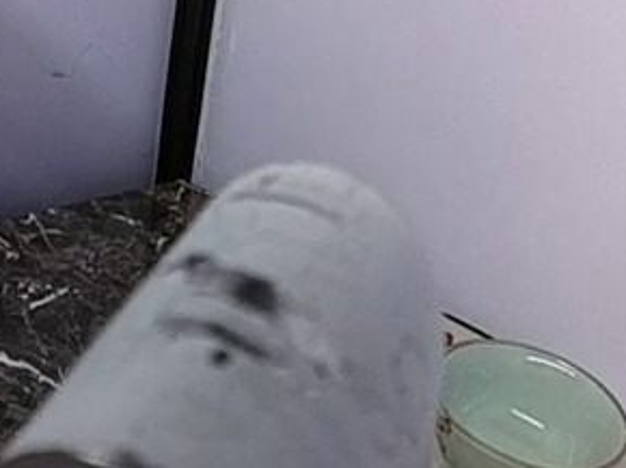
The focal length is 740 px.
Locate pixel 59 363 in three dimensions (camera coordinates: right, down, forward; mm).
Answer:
(-161, 83, 447)

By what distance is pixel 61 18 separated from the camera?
24.86 inches

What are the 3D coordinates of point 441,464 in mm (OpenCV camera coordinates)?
(78, 136, 421)

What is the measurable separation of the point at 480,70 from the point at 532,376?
257 mm

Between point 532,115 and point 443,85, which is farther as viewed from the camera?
point 443,85

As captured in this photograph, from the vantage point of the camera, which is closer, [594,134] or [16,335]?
[16,335]

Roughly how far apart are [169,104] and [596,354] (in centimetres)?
49.5

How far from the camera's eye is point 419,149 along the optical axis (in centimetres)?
62.2

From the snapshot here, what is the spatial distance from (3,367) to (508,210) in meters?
0.394

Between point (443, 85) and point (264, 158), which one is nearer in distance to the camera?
point (443, 85)

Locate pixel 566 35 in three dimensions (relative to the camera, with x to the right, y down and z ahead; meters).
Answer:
(0.192, -0.148, 0.522)

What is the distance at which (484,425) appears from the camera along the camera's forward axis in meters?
0.415

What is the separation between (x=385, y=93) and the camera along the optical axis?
0.634 meters

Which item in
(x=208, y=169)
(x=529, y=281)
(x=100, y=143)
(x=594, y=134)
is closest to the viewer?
(x=594, y=134)

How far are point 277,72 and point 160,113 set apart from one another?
0.484 ft

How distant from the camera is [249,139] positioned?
744mm

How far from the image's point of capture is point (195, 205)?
71.0 cm

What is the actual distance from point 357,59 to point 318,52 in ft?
0.145

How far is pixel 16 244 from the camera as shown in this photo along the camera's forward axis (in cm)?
57.2

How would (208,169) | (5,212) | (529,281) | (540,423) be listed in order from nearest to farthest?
1. (540,423)
2. (529,281)
3. (5,212)
4. (208,169)

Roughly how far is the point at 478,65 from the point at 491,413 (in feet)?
0.929

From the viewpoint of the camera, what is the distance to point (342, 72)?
65.8cm

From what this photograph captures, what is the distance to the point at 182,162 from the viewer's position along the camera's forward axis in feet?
2.617
